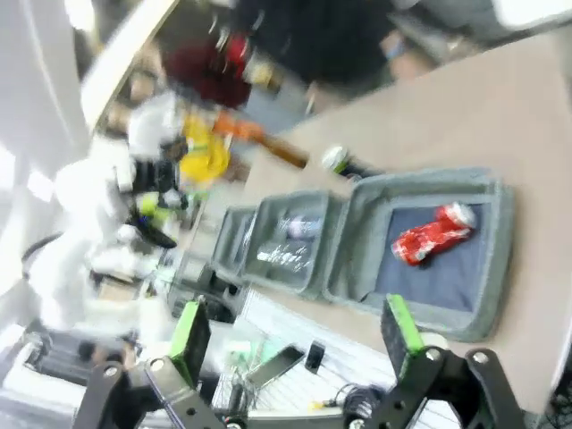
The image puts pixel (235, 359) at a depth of 1.043 m.
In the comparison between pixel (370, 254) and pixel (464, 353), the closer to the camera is pixel (464, 353).
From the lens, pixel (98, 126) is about 4.763 m away.
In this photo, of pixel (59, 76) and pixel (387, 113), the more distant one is pixel (59, 76).
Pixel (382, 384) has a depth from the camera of 0.615 m.
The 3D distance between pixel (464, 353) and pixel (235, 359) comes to 0.849 m.
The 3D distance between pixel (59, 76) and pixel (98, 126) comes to 2.274 m.
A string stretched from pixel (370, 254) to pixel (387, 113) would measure 0.345 m.
